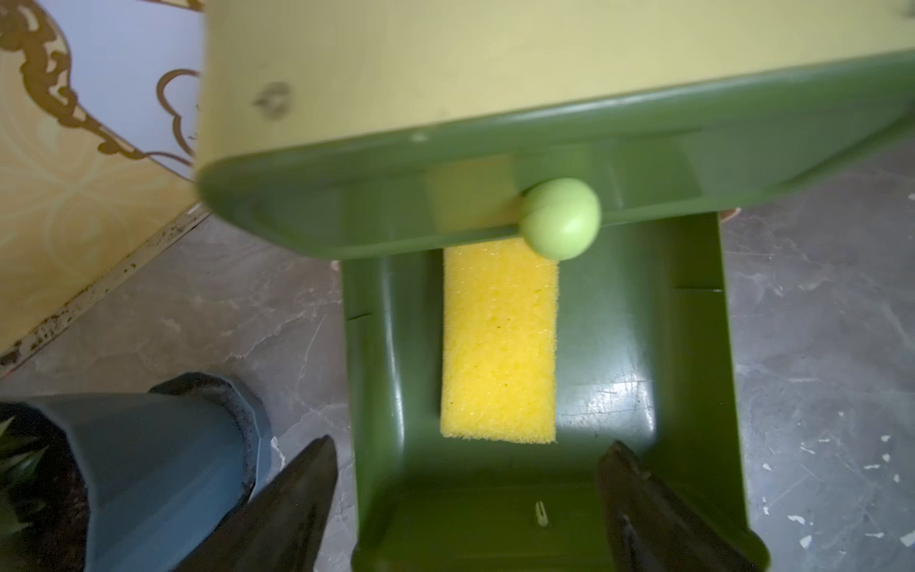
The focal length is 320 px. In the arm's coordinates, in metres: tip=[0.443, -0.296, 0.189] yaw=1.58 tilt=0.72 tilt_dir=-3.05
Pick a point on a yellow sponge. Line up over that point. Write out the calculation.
Yellow sponge: pixel (499, 341)
Spot straight below the gripper: (473, 412)
Error right in the image ≈ 0.016 m
Error up in the image ≈ 0.038 m
Image right, in the arm's axes = (cos(yaw), sin(yaw)) = (cos(1.58), sin(1.58)) = (-0.009, 1.000)
Image up, in the arm's axes = (-sin(yaw), cos(yaw)) = (-1.000, -0.009)
Move = error right × image right + error up × image up = 0.016 × (-0.009, 1.000) + 0.038 × (-1.000, -0.009) = (-0.038, 0.016) m
Target = tip + move = (0.443, -0.296) + (-0.038, 0.016) = (0.405, -0.280) m
Length of the move = √((-0.038)² + 0.016²) = 0.041 m
Lined up to begin with (within 0.02 m)? 0.041 ≥ 0.02, so no
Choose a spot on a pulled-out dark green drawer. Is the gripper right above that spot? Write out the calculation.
Pulled-out dark green drawer: pixel (694, 347)
Spot straight below the gripper: (473, 412)
Error right in the image ≈ 0.124 m
Error up in the image ≈ 0.034 m
Image right, in the arm's axes = (cos(yaw), sin(yaw)) = (cos(1.58), sin(1.58)) = (-0.009, 1.000)
Image up, in the arm's axes = (-sin(yaw), cos(yaw)) = (-1.000, -0.009)
Move = error right × image right + error up × image up = 0.124 × (-0.009, 1.000) + 0.034 × (-1.000, -0.009) = (-0.035, 0.124) m
Target = tip + move = (0.443, -0.296) + (-0.035, 0.124) = (0.408, -0.172) m
Length of the move = √((-0.035)² + 0.124²) = 0.129 m
Lined up (within 0.02 m)? 0.129 ≥ 0.02, so no
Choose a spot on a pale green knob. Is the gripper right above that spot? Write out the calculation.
Pale green knob: pixel (560, 218)
Spot straight below the gripper: (473, 412)
Error right in the image ≈ 0.030 m
Error up in the image ≈ 0.064 m
Image right, in the arm's axes = (cos(yaw), sin(yaw)) = (cos(1.58), sin(1.58)) = (-0.009, 1.000)
Image up, in the arm's axes = (-sin(yaw), cos(yaw)) = (-1.000, -0.009)
Move = error right × image right + error up × image up = 0.030 × (-0.009, 1.000) + 0.064 × (-1.000, -0.009) = (-0.064, 0.029) m
Target = tip + move = (0.443, -0.296) + (-0.064, 0.029) = (0.379, -0.267) m
Length of the move = √((-0.064)² + 0.029²) = 0.070 m
Lined up (within 0.02 m)? 0.070 ≥ 0.02, so no
